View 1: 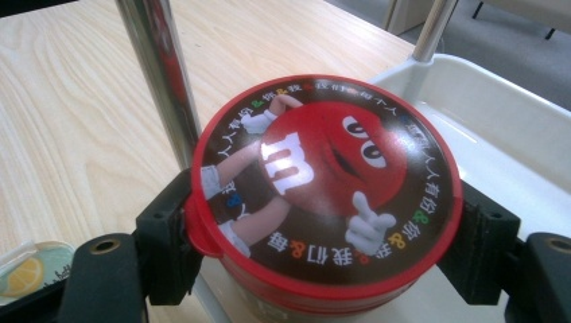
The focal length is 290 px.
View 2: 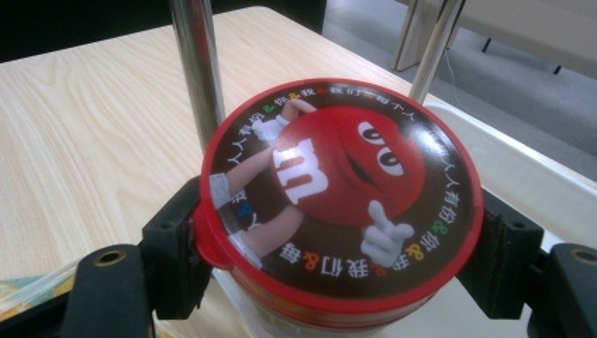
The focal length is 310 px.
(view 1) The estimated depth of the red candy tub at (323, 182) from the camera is seven centimetres.
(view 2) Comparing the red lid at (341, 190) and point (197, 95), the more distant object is point (197, 95).
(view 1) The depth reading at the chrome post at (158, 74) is eight centimetres.
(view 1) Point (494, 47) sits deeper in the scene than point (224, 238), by one hundred sixty-eight centimetres.
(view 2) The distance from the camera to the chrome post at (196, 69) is ten centimetres.
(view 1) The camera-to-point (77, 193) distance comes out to twenty centimetres.
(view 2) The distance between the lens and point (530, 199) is twenty-two centimetres.
